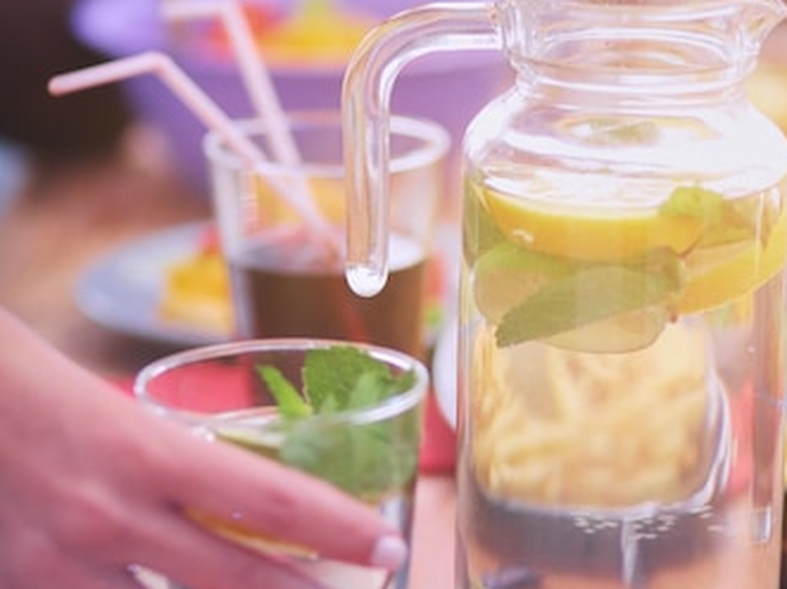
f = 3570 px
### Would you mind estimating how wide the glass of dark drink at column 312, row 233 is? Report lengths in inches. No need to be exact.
4 in

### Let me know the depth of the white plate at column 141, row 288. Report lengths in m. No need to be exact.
1.55 m

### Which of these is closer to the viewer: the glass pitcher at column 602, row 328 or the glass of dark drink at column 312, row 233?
The glass pitcher

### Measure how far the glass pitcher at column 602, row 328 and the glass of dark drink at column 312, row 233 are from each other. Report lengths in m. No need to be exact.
0.31 m

